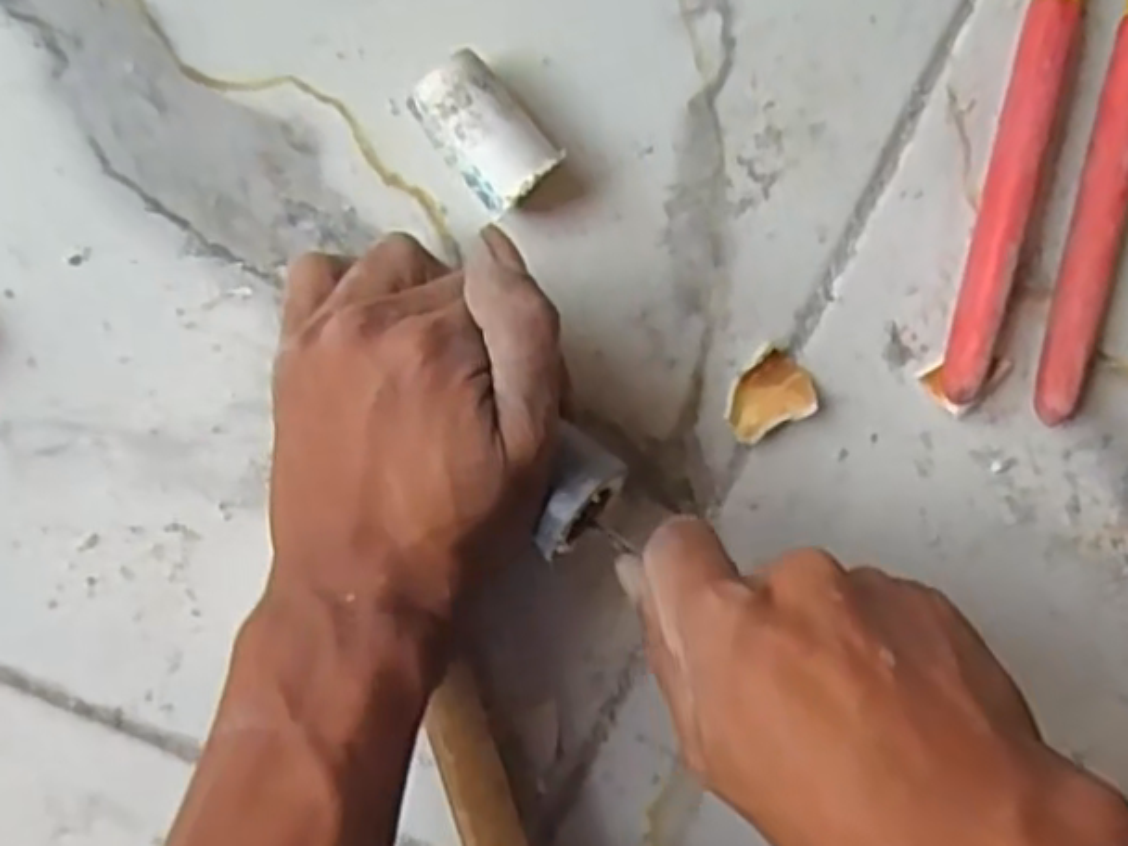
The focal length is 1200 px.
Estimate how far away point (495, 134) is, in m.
0.34
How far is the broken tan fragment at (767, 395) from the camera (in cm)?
38.0
